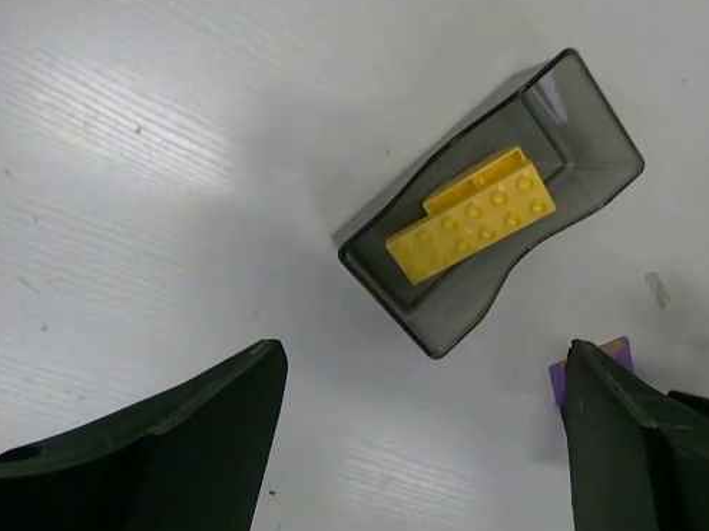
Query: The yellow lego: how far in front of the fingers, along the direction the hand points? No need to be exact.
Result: Approximately 157 millimetres
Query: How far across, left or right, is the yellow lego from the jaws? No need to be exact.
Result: Right by 44 millimetres
